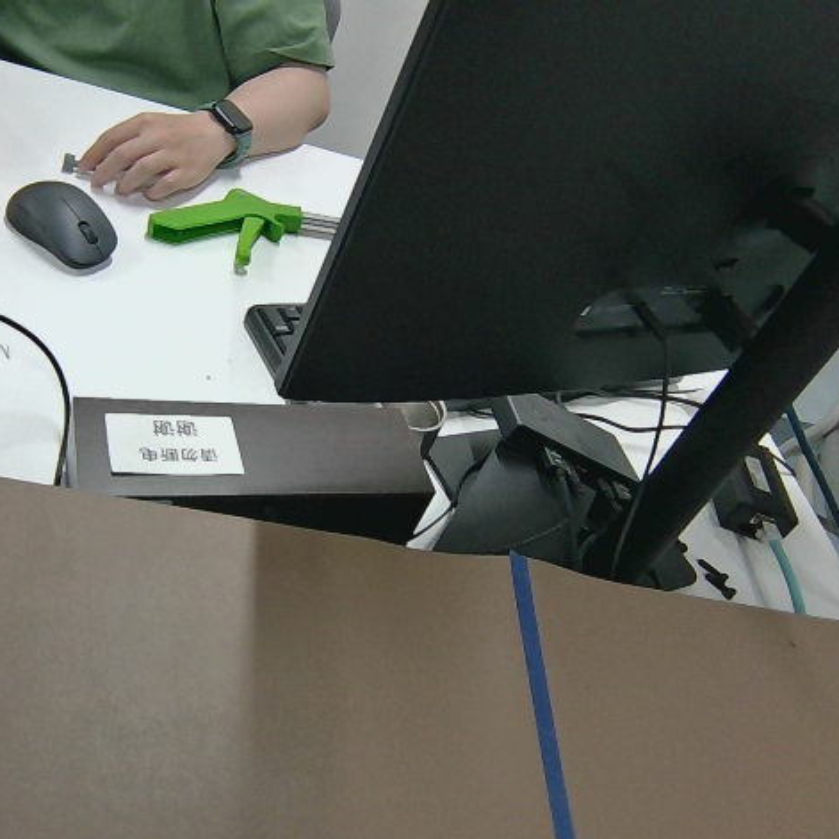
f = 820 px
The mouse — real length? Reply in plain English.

I'd say 9.6 cm.

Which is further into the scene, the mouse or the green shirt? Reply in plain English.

Probably the green shirt.

